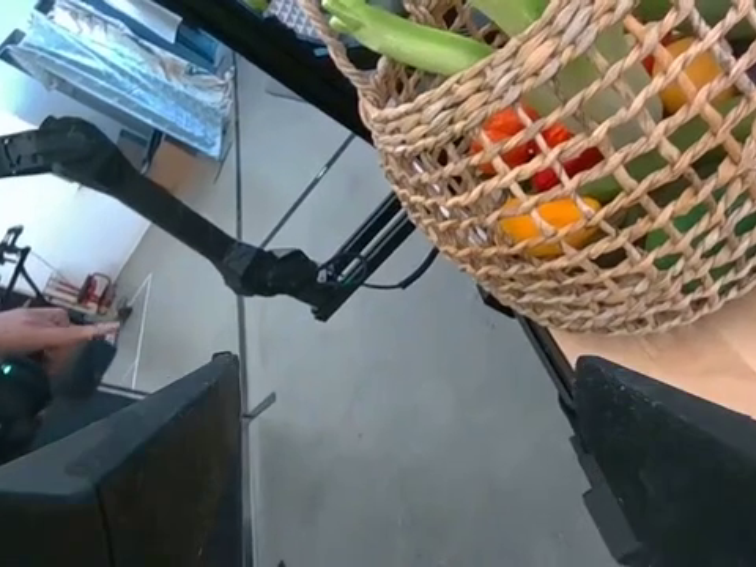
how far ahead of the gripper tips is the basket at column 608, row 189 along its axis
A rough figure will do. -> 20 centimetres
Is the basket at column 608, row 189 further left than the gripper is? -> No
